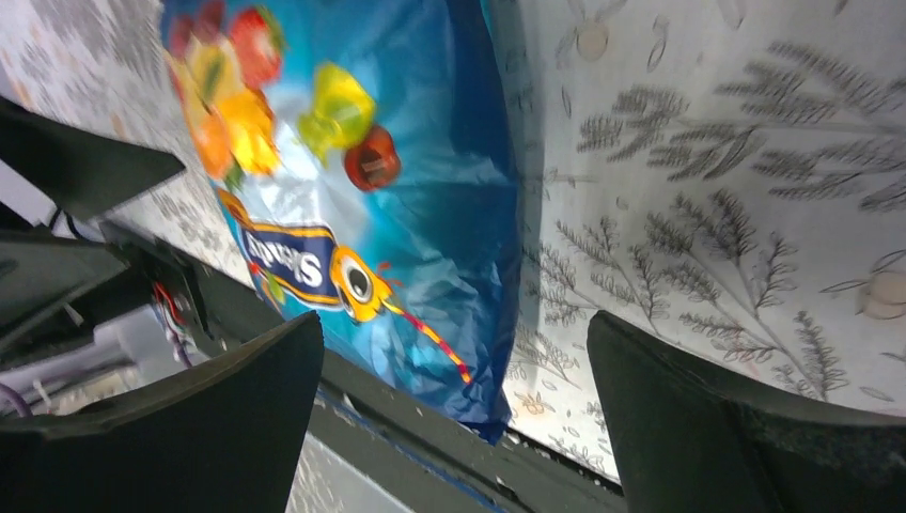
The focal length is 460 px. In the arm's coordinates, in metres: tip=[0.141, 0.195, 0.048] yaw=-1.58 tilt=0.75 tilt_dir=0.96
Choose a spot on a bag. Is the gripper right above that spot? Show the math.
Bag: at (341, 93)
Where the gripper would land: (468, 308)
Offset right in the image ≈ -0.045 m
Offset up in the image ≈ 0.066 m
Image right, in the arm's axes = (cos(yaw), sin(yaw)) = (cos(-1.58), sin(-1.58)) = (-0.009, -1.000)
Image up, in the arm's axes = (-sin(yaw), cos(yaw)) = (1.000, -0.009)
Move = offset right * image right + offset up * image up = -0.045 * (-0.009, -1.000) + 0.066 * (1.000, -0.009) = (0.066, 0.044) m
New position = tip + move = (0.141, 0.195) + (0.066, 0.044) = (0.207, 0.239) m
Distance to move = sqrt(0.066^2 + 0.044^2) = 0.079 m
Lined up (within 0.02 m)? 0.079 >= 0.02, so no
